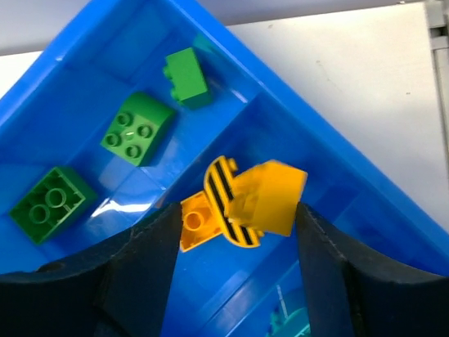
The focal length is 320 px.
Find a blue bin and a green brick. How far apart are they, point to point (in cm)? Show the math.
Blue bin: at (50, 123), depth ~ 18.9 cm
Green brick: at (60, 196), depth ~ 22.2 cm
Difference in the image plane ~ 4.8 cm
Depth difference = 22.2 - 18.9 = 3.3 cm
Total distance = sqrt(difference in the image plane**2 + depth difference**2) = sqrt(4.8**2 + 3.3**2) = 5.8 cm
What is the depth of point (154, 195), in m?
0.241
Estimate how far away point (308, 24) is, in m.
0.245
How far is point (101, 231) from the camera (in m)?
0.242
